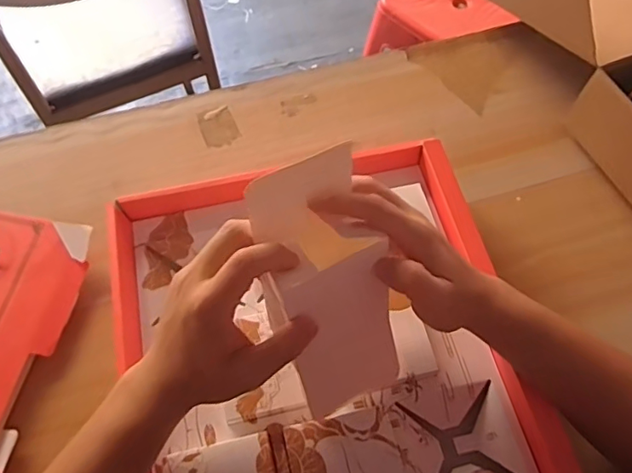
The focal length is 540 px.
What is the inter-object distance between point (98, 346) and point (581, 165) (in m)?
0.55

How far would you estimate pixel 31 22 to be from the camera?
119.9 centimetres

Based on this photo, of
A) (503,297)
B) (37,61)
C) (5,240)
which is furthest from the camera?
(37,61)

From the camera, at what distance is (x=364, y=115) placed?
0.67 m

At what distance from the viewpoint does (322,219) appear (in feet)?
1.24

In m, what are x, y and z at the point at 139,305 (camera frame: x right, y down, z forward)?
(-0.163, 0.064, 0.498)

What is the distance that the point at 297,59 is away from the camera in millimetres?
1727

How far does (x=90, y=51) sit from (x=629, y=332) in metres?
1.13

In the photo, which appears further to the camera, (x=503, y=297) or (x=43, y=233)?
(x=43, y=233)

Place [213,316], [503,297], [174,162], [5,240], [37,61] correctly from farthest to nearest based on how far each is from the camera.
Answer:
[37,61] → [174,162] → [5,240] → [503,297] → [213,316]

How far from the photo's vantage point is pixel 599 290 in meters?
0.57

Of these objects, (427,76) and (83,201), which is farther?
(427,76)

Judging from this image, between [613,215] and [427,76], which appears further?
[427,76]

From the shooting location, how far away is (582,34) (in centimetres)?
56.1

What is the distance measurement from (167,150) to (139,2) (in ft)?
2.62

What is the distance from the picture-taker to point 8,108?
64.81 inches

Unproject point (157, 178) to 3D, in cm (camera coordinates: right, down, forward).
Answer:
(-18.2, -6.7, 62.1)

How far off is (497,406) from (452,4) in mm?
992

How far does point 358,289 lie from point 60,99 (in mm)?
958

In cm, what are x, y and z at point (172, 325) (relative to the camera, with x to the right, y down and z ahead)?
(-9.7, 6.0, 36.6)

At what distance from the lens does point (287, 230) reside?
0.37 meters

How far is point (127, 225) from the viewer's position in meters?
0.53

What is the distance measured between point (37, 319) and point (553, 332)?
0.46 metres
